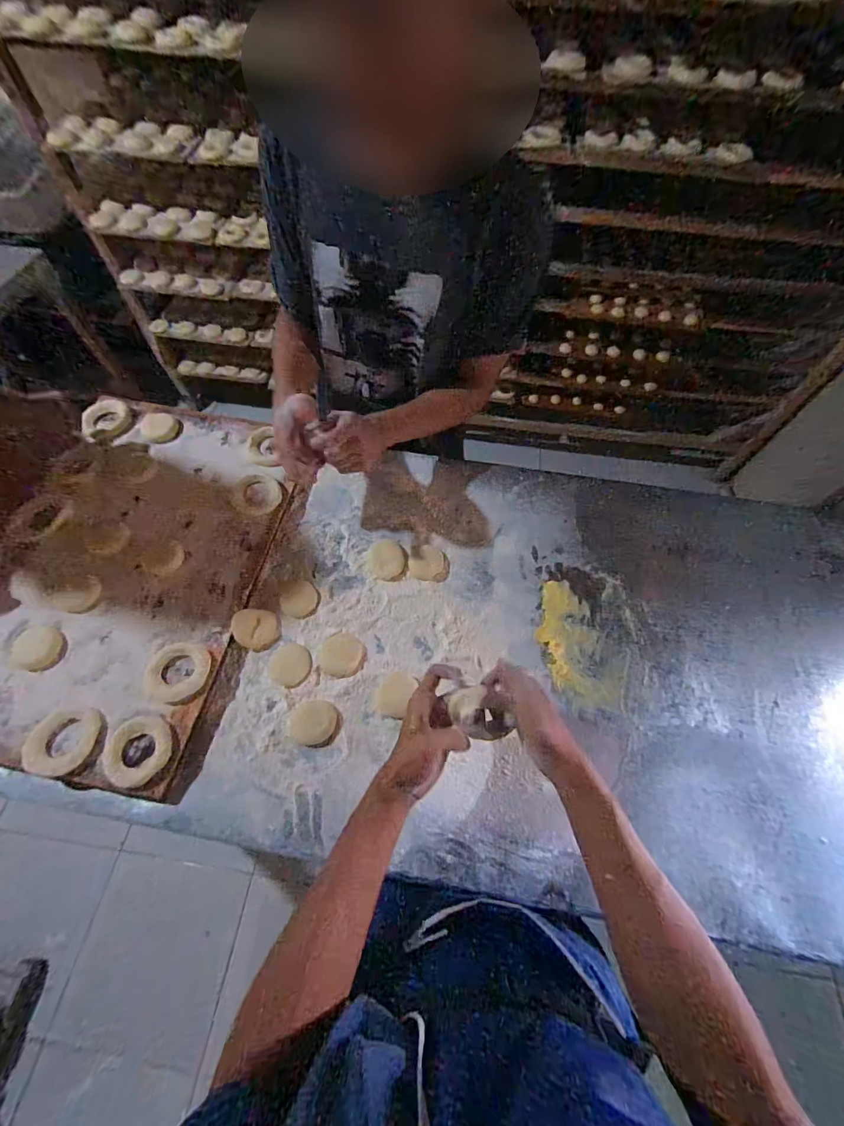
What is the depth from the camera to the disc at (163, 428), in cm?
75.4
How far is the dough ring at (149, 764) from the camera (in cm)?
51.9
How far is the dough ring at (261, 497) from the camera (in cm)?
69.2
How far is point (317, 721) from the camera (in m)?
0.547
